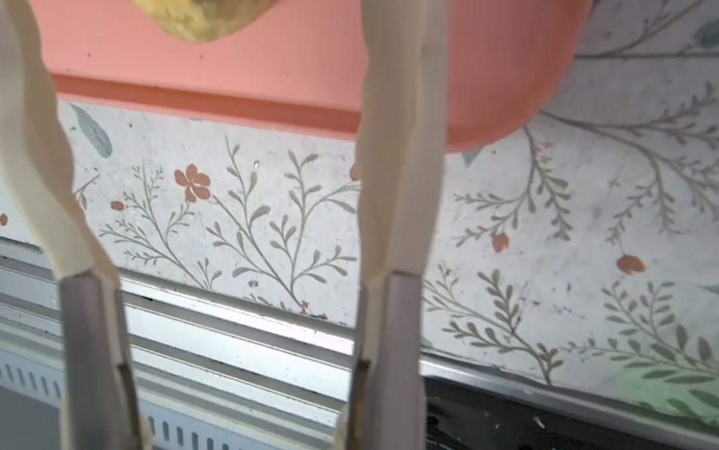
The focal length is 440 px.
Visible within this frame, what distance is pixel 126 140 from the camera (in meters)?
0.20

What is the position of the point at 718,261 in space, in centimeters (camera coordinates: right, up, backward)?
(12.0, -1.2, -19.0)

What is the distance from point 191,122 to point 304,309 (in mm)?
101

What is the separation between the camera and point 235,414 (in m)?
0.25

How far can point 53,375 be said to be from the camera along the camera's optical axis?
269 millimetres

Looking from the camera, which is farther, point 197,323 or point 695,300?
point 197,323

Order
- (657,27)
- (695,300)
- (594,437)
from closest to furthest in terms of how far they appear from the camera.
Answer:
(657,27), (695,300), (594,437)

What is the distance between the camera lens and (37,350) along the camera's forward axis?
10.30 inches

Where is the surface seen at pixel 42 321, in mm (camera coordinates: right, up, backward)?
(-209, -60, -252)

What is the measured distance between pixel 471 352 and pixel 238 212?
0.401 ft

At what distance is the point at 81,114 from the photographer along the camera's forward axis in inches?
7.55

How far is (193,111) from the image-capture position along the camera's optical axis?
0.17 meters

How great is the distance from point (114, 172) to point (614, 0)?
20.7cm

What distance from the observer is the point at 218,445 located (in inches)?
10.56

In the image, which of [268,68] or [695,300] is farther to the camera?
[695,300]

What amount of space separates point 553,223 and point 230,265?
139mm

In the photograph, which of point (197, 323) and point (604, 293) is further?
point (197, 323)

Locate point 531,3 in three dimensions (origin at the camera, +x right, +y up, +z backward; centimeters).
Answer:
(5.1, 6.5, -15.8)

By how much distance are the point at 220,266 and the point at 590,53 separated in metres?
0.17

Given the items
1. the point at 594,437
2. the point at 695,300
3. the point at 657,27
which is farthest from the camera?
the point at 594,437

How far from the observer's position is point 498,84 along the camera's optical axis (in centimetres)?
16.8

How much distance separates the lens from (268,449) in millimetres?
262

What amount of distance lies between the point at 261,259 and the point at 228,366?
0.247 ft
